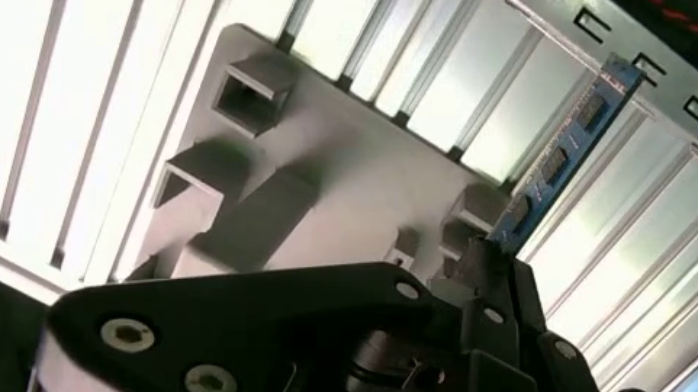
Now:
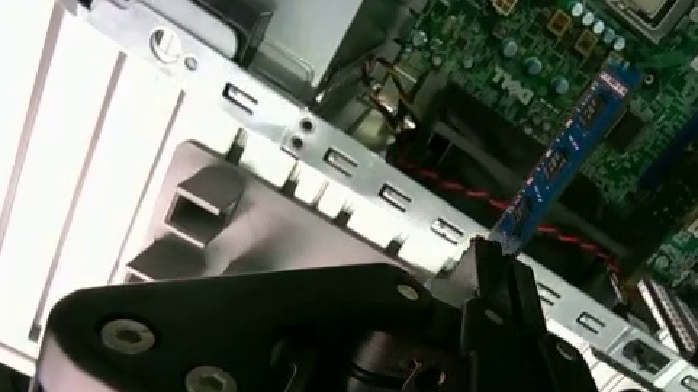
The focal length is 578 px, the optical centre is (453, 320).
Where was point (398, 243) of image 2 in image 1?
[460, 149]
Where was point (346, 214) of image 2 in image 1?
[404, 114]
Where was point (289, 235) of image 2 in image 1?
[343, 139]
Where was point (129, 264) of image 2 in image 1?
[170, 161]
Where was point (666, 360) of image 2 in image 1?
out of view
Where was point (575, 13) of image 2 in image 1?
out of view
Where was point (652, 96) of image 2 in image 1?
out of view
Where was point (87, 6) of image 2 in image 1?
out of view
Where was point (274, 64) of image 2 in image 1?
out of view
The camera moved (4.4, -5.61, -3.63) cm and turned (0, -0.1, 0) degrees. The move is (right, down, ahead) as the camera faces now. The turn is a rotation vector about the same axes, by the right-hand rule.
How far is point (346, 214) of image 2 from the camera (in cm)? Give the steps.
Same point in image 1: (404, 114)
Lens distortion: small
With the camera's turn undone = (404, 114) rotated by (0, 0.1, 0) degrees = (405, 114)
Disparity in y = 114 - 214 = -100 px
Pixels from centre = 114 - 320 = -206 px
Depth = (focal length * move down - pixels from centre * move ahead) / disparity = (578 * (-5.61) - (-206) * (-3.63)) / (-100) = (-3242.58 - 747.78) / (-100) = -3990.36 / (-100) = 39.9 cm
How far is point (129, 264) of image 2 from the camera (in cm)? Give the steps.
Same point in image 1: (170, 161)
Lens distortion: small
With the camera's turn undone = (170, 161) rotated by (0, 0.1, 0) degrees = (171, 161)
Disparity in y = 161 - 264 = -103 px
Pixels from centre = 161 - 320 = -159 px
Depth = (focal length * move down - pixels from centre * move ahead) / disparity = (578 * (-5.61) - (-159) * (-3.63)) / (-103) = (-3242.58 - 577.17) / (-103) = -3819.75 / (-103) = 37.1 cm
